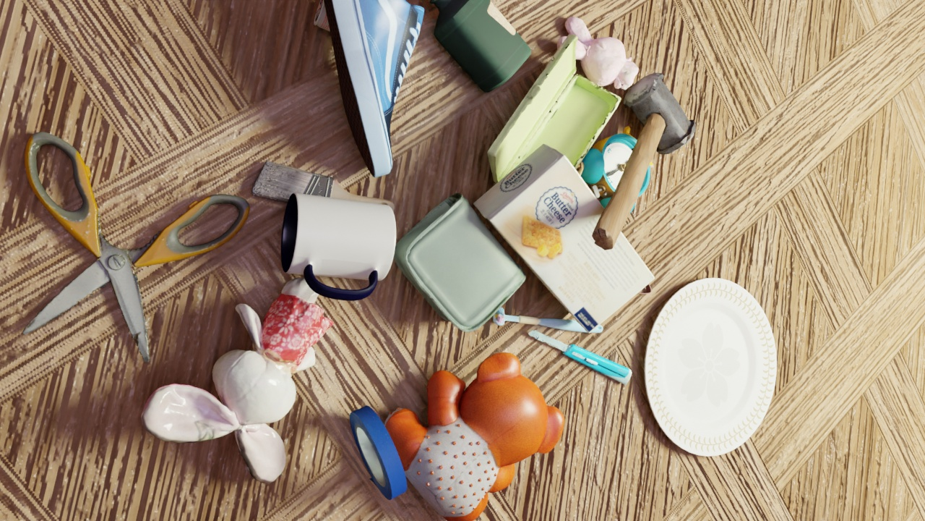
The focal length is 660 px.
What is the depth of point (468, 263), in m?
0.694
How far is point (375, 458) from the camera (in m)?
0.661
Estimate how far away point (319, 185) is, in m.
0.689
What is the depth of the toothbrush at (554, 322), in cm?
80.6
